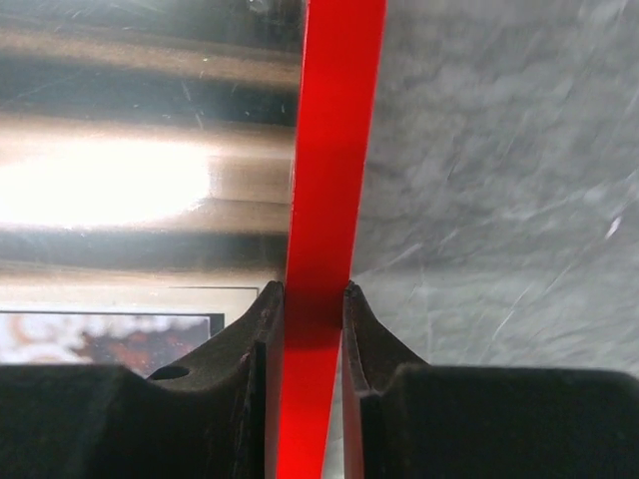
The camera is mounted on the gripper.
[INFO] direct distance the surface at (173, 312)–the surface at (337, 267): 76 millimeters
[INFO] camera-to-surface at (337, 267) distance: 130 millimeters
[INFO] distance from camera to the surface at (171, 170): 145 millimeters
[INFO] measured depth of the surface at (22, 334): 164 millimeters
